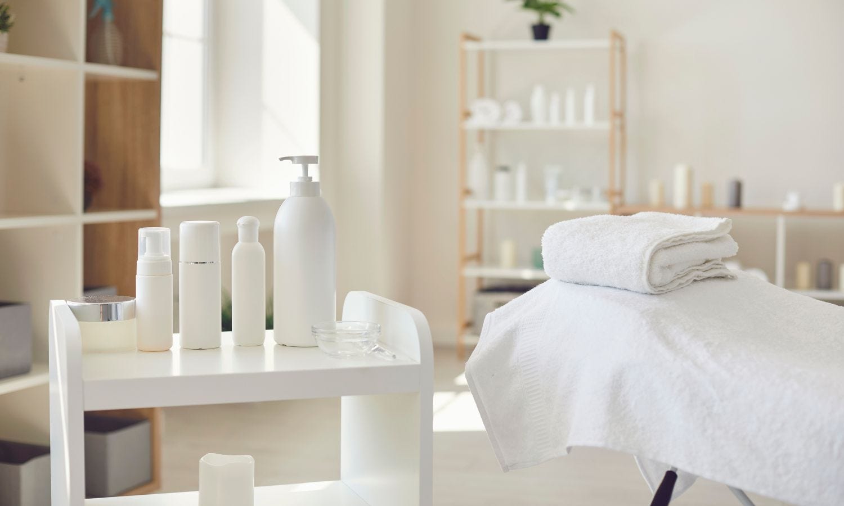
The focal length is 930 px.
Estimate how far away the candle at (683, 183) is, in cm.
413.3
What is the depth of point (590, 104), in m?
4.20
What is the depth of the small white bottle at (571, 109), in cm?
420.3
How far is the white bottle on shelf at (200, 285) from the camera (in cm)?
138.0
